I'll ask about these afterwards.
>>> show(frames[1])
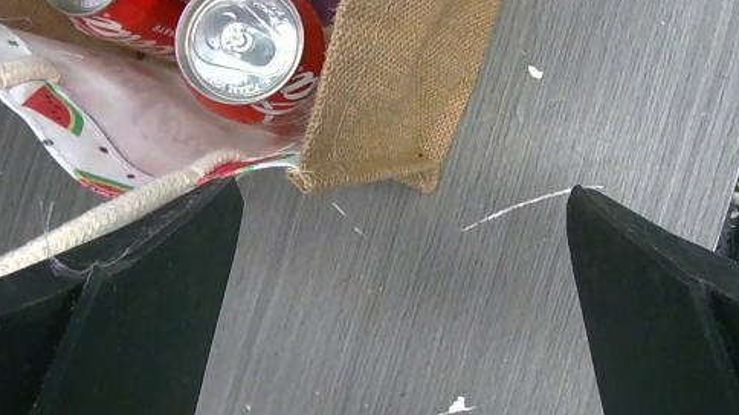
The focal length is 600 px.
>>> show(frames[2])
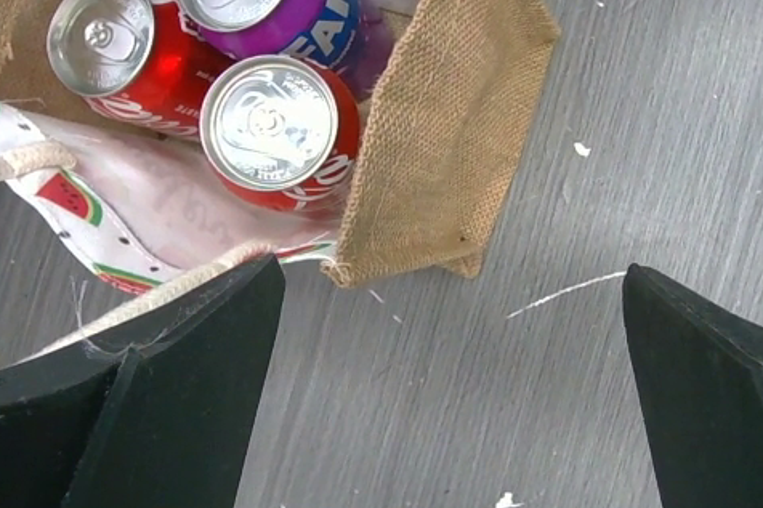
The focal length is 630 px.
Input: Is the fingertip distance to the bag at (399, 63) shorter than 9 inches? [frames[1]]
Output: Yes
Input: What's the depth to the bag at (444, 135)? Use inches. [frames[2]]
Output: 9.7 inches
